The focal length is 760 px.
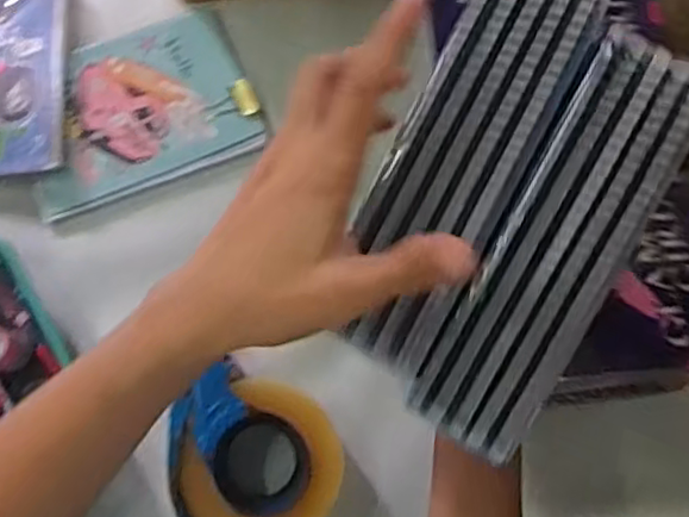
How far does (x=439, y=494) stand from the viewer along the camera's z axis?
0.514 meters

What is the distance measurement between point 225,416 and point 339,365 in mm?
124

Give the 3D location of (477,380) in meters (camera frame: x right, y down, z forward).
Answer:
(0.061, 0.056, 0.358)

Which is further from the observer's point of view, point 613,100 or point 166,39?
point 166,39

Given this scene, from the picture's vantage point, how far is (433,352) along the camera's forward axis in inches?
14.15

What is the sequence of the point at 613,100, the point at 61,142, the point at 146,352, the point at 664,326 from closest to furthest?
the point at 146,352
the point at 613,100
the point at 664,326
the point at 61,142

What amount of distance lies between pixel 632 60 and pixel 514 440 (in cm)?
17.9

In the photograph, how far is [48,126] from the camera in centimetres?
69.5

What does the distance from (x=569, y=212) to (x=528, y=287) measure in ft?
0.126

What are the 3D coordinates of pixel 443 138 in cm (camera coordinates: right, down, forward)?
(4.5, -5.5, 35.0)

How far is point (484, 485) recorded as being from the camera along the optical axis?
49.6 cm

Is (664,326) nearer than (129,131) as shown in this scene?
Yes

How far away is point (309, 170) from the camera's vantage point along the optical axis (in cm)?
29.7

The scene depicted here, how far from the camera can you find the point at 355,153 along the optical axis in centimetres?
30.0

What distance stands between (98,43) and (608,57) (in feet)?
1.816

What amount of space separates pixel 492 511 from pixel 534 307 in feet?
0.643

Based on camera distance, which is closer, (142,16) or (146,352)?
(146,352)

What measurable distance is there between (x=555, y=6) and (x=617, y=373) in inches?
14.87

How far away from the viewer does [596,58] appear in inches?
13.55

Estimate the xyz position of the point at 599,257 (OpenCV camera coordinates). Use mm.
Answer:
(114, -1, 349)

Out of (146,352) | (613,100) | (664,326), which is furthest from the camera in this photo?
(664,326)

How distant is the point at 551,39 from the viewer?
347 millimetres

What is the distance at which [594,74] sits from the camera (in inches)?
13.55
